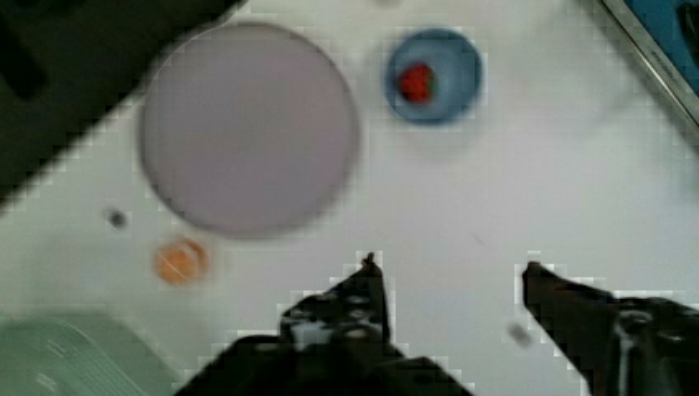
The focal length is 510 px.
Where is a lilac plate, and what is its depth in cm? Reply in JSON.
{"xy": [248, 127], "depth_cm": 55.2}
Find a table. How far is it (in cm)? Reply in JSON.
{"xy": [526, 198], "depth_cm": 55.8}
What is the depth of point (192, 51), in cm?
54.5
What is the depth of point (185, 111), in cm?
55.0
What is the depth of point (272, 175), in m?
0.553
